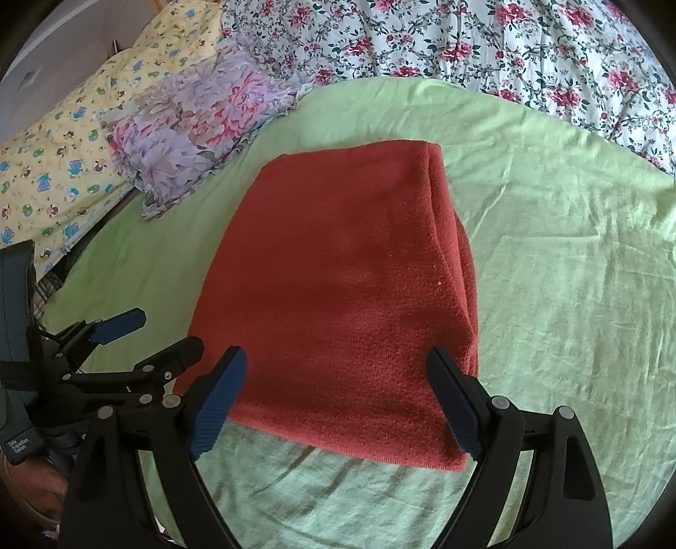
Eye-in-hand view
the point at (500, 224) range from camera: 211 millimetres.
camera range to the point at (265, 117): 425 millimetres.
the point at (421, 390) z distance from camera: 134 millimetres.
